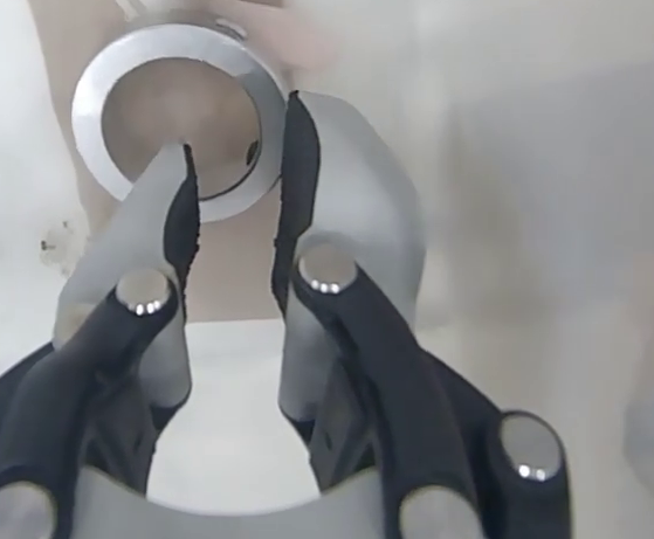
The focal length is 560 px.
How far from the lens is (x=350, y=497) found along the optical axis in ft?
0.227

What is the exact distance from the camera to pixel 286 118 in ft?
0.391

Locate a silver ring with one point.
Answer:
(103, 82)

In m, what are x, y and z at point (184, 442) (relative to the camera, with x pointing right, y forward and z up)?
(-0.055, 0.225, -0.066)

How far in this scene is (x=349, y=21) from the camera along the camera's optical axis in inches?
4.74

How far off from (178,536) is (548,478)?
44mm

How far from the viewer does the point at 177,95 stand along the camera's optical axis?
5.03 inches

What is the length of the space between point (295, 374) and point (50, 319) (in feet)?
0.382

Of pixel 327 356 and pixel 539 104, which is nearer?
pixel 327 356

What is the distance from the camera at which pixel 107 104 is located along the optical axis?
0.399ft

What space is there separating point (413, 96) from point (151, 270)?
0.260 feet

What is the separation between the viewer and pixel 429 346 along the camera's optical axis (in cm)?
19.4

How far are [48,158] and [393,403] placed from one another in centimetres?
11.1

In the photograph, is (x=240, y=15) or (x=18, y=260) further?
(x=18, y=260)

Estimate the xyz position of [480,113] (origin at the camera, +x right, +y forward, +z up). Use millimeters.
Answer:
(37, 138, 37)

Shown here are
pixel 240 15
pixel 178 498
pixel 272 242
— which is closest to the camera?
pixel 240 15

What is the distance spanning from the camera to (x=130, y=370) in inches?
3.16

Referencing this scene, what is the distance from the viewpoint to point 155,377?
0.087 meters
